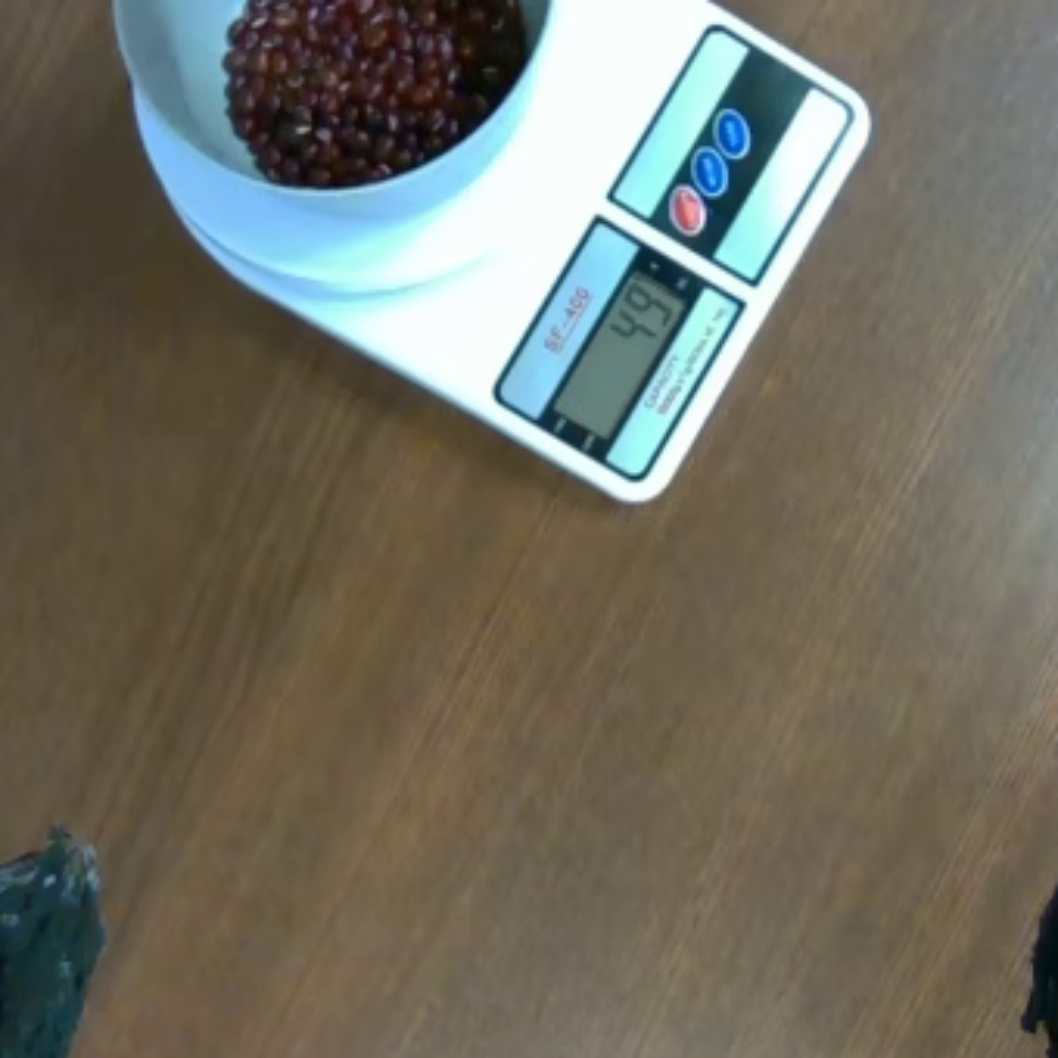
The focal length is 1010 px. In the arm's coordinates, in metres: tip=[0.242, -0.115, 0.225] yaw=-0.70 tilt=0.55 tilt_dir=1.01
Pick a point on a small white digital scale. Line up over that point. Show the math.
Small white digital scale: pixel (564, 297)
Spot straight below the gripper: (642, 731)
Offset right in the picture ≈ -0.024 m
Offset up in the picture ≈ 0.138 m
Picture right, in the arm's axes = (cos(yaw), sin(yaw)) = (cos(-0.70), sin(-0.70)) = (0.765, -0.644)
Picture up, in the arm's axes = (-sin(yaw), cos(yaw)) = (0.644, 0.765)
Move = offset right × picture right + offset up × picture up = -0.024 × (0.765, -0.644) + 0.138 × (0.644, 0.765) = (0.071, 0.121) m
Target = tip + move = (0.242, -0.115) + (0.071, 0.121) = (0.313, 0.006) m
Length of the move = √(0.071² + 0.121²) = 0.140 m
Lined up already (within 0.02 m)? 0.140 ≥ 0.02, so no
